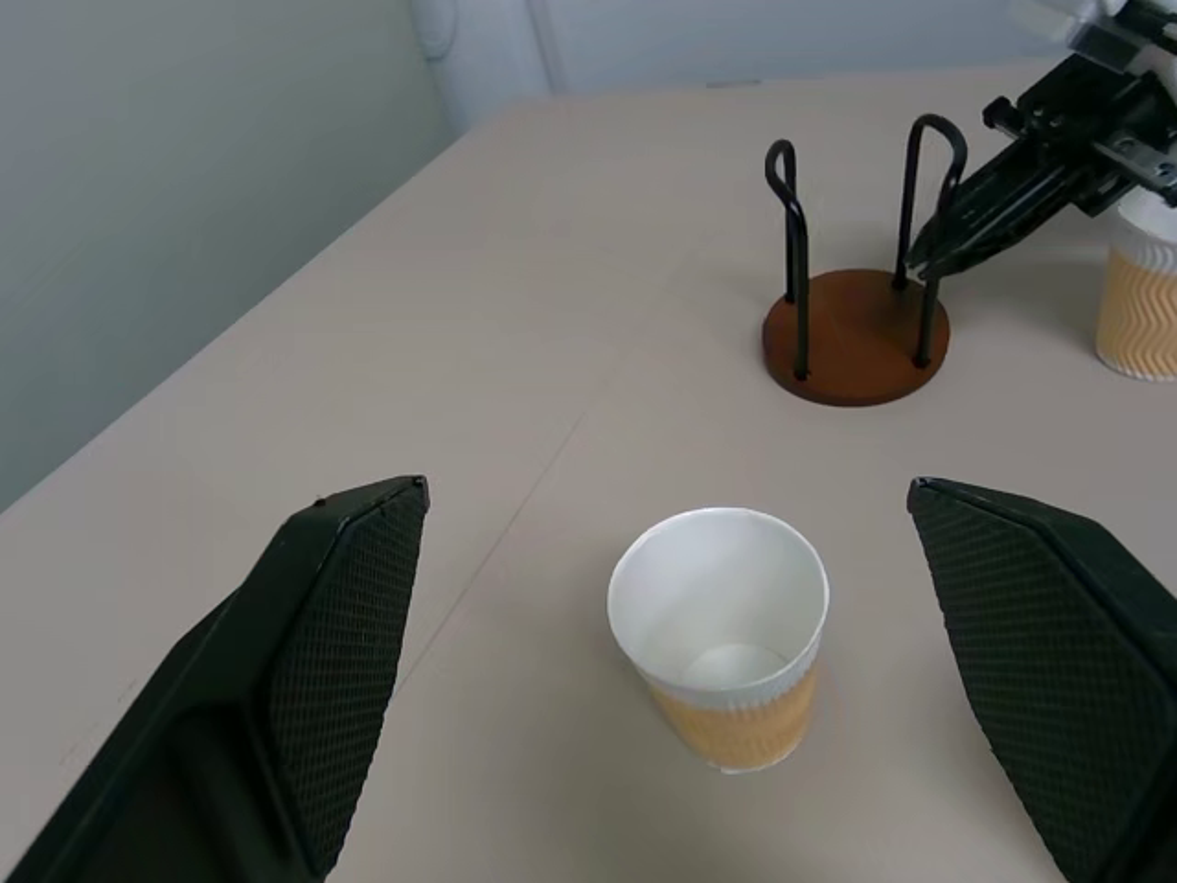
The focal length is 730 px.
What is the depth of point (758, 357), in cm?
42.9
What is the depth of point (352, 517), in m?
0.080
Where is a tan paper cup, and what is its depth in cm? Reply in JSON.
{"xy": [721, 589], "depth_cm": 27.2}
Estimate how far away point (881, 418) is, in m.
0.374
